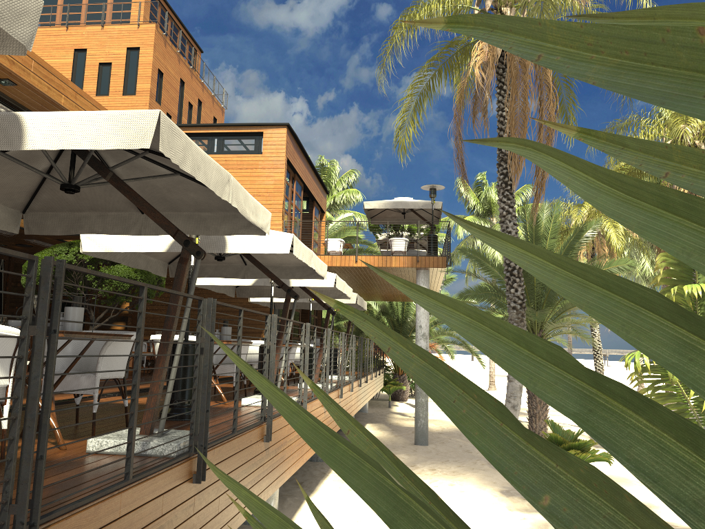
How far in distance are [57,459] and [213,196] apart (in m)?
2.45

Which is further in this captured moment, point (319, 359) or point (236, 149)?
point (236, 149)

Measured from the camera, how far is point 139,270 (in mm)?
11569

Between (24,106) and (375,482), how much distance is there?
688 cm

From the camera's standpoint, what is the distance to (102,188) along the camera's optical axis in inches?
207

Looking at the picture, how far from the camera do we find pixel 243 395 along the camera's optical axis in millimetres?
8756

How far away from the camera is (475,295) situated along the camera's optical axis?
13.5 meters

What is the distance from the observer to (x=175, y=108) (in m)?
30.2

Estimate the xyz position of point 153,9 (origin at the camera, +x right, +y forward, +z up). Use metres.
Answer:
(-10.00, 30.73, 12.25)

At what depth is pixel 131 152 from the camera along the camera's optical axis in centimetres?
472

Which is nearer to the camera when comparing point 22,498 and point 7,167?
point 22,498

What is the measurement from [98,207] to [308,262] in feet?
8.23

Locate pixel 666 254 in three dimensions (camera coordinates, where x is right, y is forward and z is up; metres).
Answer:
(3.54, 6.88, -0.02)

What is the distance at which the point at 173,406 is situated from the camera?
5.63 m

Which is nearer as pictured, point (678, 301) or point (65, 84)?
point (65, 84)

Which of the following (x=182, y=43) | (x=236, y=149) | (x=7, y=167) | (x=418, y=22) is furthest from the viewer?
(x=182, y=43)

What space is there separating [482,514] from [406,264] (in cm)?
840

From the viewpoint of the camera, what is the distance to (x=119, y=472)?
3.26m

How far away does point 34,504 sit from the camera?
7.13ft

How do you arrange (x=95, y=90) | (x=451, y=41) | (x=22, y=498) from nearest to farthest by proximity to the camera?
(x=22, y=498), (x=451, y=41), (x=95, y=90)

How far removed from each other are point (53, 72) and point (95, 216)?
151cm

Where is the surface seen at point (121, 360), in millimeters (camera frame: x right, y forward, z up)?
(-1841, 4866, -859)

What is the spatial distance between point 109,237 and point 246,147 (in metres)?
11.7
